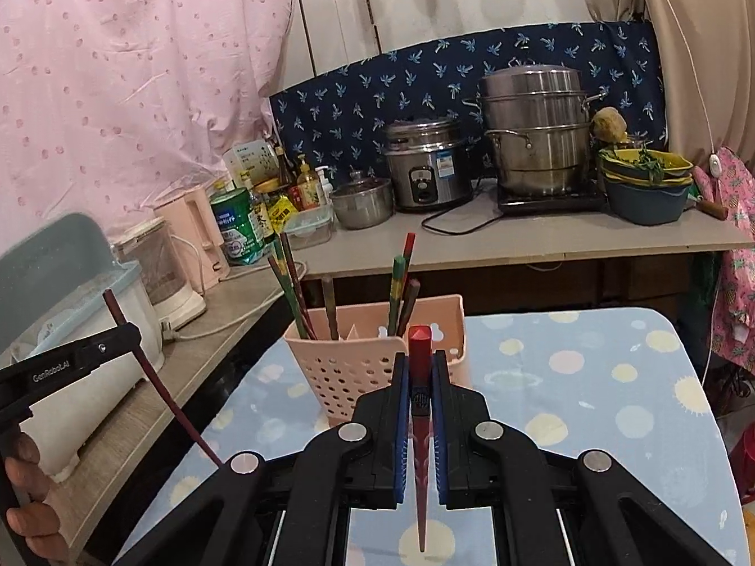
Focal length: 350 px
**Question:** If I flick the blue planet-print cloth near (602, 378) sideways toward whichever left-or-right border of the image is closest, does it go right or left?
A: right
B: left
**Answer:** A

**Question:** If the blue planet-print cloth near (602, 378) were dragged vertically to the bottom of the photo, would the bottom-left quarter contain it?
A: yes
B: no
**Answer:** B

